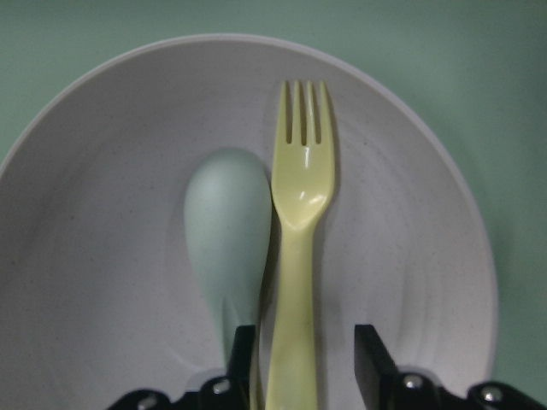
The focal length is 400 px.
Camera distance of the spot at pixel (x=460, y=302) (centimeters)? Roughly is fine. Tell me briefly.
Looks like 14 cm.
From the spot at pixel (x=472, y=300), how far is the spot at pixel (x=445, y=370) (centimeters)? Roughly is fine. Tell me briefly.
I'd say 3 cm.
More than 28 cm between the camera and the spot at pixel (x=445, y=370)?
Nope
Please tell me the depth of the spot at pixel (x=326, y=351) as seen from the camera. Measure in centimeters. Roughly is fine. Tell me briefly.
The camera is 16 cm from the spot at pixel (x=326, y=351).
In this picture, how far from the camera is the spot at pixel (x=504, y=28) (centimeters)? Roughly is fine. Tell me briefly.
I'd estimate 16 cm.
